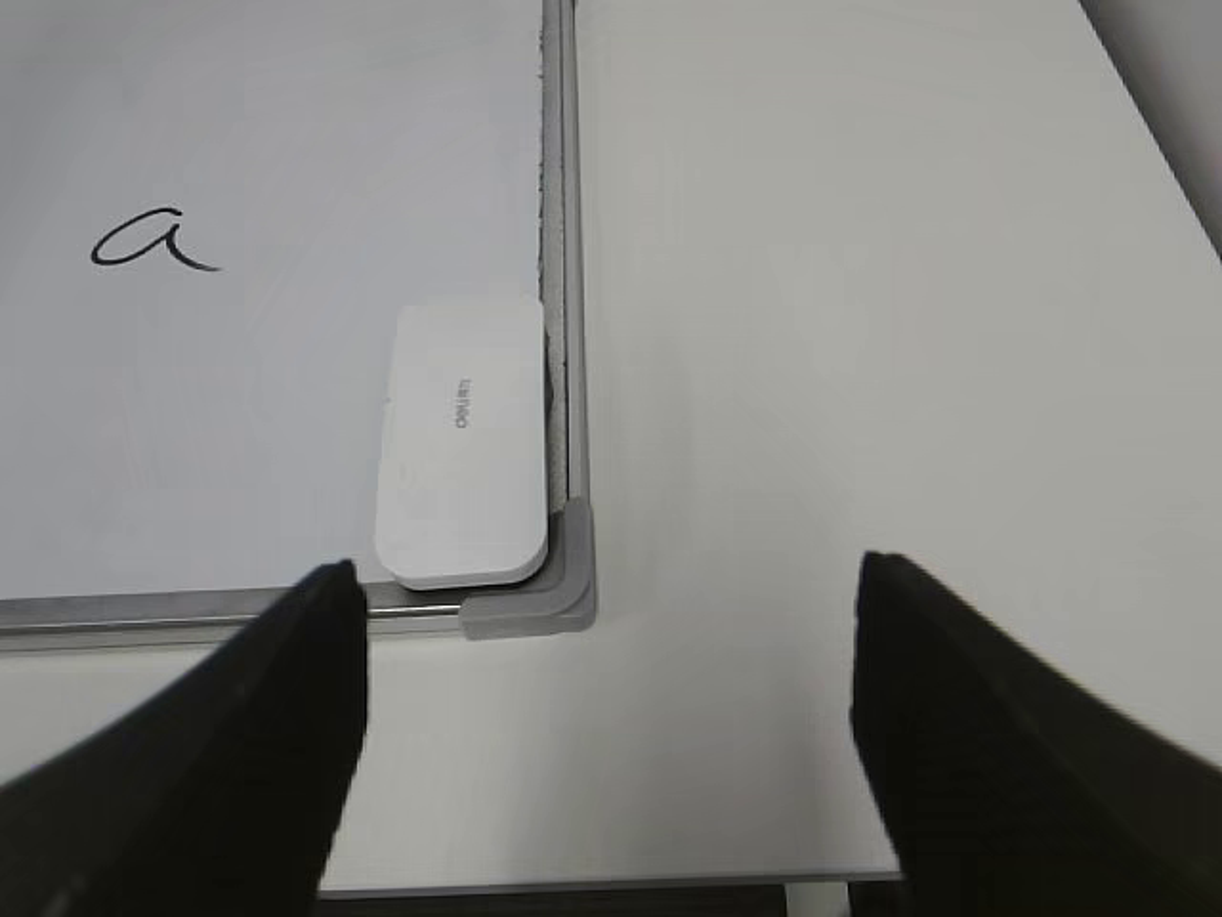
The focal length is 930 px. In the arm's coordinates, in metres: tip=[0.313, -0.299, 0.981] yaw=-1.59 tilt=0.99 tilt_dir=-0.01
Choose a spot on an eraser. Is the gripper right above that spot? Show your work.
Eraser: at (468, 440)
Going straight down, the gripper lands at: (606, 855)
Error right in the image ≈ -0.051 m
Error up in the image ≈ 0.141 m
Image right, in the arm's axes = (cos(yaw), sin(yaw)) = (cos(-1.59), sin(-1.59)) = (-0.019, -1.000)
Image up, in the arm's axes = (-sin(yaw), cos(yaw)) = (1.000, -0.019)
Move = error right · image right + error up · image up = -0.051 · (-0.019, -1.000) + 0.141 · (1.000, -0.019) = (0.142, 0.048) m
Target = tip + move = (0.313, -0.299) + (0.142, 0.048) = (0.455, -0.251) m
Distance to move = √(0.142² + 0.048²) = 0.150 m
Lined up (within 0.02 m)? 0.150 ≥ 0.02, so no
